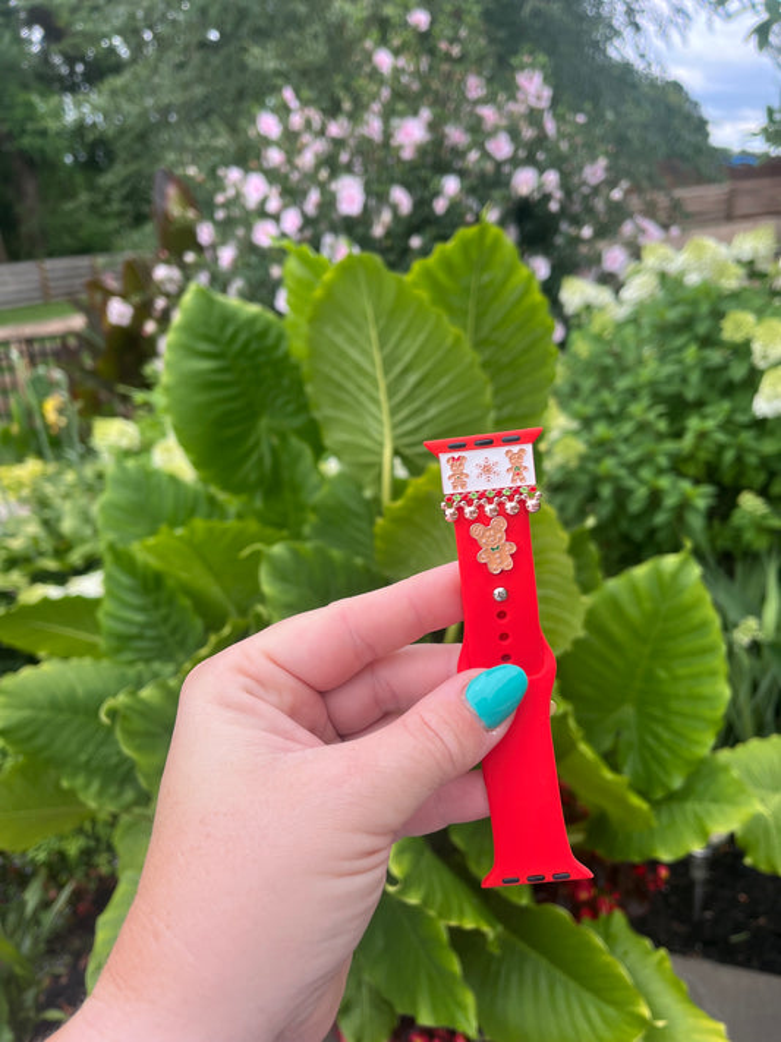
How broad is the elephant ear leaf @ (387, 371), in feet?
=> 1.1 feet.
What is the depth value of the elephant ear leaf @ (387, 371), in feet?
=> 5.5 feet.
